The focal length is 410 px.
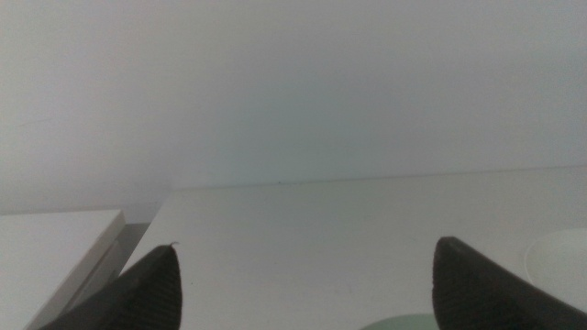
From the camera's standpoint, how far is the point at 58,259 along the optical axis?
0.493 m

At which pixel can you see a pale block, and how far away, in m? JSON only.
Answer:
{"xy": [55, 243], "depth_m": 0.531}

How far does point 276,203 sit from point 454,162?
0.285 metres

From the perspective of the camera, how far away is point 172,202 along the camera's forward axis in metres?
0.630

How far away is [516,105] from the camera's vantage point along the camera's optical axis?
610 millimetres

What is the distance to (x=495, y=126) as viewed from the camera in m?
0.623

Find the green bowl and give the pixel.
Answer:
[394, 322]

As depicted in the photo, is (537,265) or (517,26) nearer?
(537,265)

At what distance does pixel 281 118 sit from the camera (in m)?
0.620

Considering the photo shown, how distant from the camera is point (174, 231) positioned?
54.6cm

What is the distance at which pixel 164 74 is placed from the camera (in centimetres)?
59.6

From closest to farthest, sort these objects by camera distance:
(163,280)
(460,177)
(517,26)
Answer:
(163,280), (517,26), (460,177)

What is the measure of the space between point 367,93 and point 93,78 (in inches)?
15.56

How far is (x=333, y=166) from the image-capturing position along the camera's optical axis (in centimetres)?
65.0

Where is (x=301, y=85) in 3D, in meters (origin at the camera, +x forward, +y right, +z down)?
(0.600, 0.005, -0.118)

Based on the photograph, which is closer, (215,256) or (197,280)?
(197,280)

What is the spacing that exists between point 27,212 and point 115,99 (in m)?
0.260

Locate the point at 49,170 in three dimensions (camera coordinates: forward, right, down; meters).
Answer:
(0.656, -0.390, 0.005)

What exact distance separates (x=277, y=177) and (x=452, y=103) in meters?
0.285
